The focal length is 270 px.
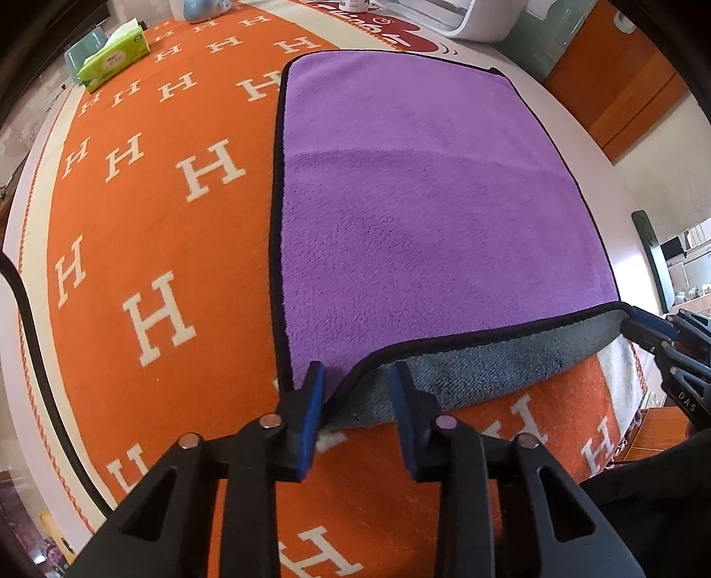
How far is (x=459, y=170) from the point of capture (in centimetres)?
17.2

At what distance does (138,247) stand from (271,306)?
109 mm

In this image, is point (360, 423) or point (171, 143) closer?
point (360, 423)

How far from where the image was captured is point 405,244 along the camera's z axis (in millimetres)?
152

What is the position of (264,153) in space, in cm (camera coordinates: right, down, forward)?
(-6.3, -10.4, 16.4)

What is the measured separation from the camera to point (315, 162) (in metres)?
0.16

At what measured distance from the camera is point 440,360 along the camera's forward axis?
125 mm

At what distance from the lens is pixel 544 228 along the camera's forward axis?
0.17 meters

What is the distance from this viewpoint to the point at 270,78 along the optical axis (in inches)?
7.40

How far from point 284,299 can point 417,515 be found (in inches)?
5.77

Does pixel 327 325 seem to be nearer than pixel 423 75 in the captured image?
Yes

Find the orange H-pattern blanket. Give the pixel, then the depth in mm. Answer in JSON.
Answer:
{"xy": [147, 231], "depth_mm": 142}

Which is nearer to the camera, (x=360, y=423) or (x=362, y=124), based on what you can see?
(x=360, y=423)

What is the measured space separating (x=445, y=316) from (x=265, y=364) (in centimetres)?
9.9

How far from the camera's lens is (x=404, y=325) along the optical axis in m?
0.14

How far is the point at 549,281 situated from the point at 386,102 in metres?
0.19

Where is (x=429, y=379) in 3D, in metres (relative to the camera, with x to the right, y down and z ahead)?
(0.036, 0.037, 0.124)

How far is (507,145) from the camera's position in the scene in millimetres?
189
